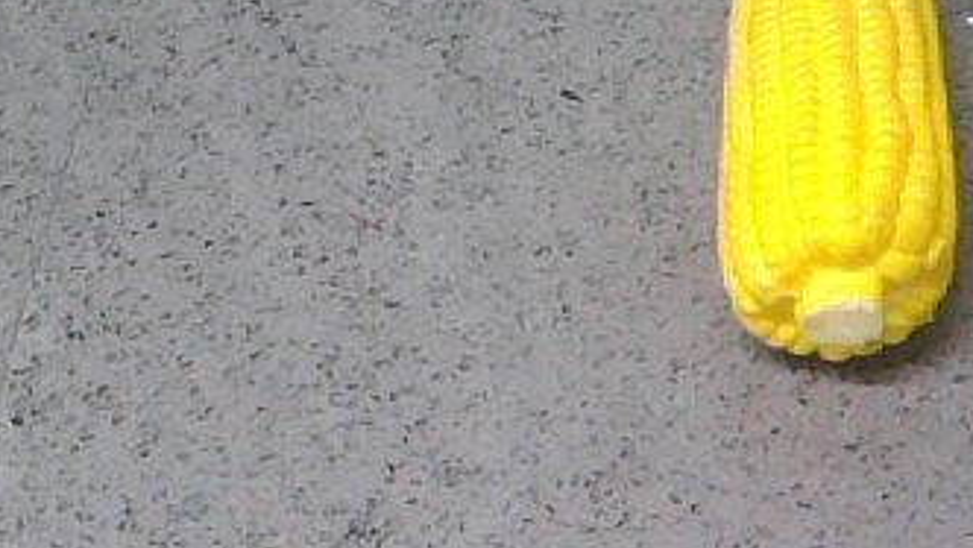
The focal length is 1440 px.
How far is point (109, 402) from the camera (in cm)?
31.8
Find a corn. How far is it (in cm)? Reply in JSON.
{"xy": [836, 209], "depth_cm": 28.6}
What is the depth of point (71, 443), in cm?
31.2
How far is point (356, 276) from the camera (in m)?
0.336
